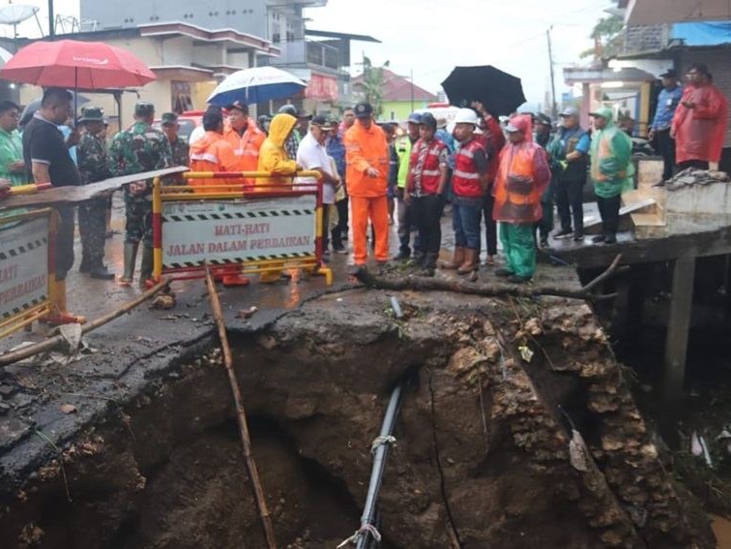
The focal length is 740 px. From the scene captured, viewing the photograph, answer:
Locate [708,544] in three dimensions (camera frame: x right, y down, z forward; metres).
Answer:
(3.31, 2.60, 7.17)

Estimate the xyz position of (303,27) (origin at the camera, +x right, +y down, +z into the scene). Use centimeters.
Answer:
(-353, -1397, 4192)

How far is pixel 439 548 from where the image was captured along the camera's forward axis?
20.7ft

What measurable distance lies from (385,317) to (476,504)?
5.88 ft

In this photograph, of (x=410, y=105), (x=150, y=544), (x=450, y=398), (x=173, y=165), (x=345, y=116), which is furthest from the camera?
(x=410, y=105)

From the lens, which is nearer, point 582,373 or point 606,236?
point 582,373

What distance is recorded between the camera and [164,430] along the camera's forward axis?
17.6ft

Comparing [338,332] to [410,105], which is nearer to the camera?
[338,332]

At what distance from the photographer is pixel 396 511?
631 cm

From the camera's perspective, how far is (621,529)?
6652 mm

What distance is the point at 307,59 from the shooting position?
39.4 m

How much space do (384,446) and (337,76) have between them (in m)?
38.9

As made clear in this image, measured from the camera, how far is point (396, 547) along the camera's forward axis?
6.38 m

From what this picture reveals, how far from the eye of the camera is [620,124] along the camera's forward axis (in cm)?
1647

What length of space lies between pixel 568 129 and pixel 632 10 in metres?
4.24

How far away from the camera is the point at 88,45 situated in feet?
25.9

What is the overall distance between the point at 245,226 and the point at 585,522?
13.6 ft

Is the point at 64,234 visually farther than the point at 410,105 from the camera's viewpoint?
No

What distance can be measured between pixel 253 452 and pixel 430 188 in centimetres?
336

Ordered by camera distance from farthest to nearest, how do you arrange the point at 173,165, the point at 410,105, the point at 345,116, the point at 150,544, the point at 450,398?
the point at 410,105 → the point at 345,116 → the point at 173,165 → the point at 450,398 → the point at 150,544

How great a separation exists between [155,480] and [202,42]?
26.2 m

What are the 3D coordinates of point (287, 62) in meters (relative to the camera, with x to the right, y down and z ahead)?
(-4.07, -11.07, 38.66)

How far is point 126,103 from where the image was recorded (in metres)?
27.4
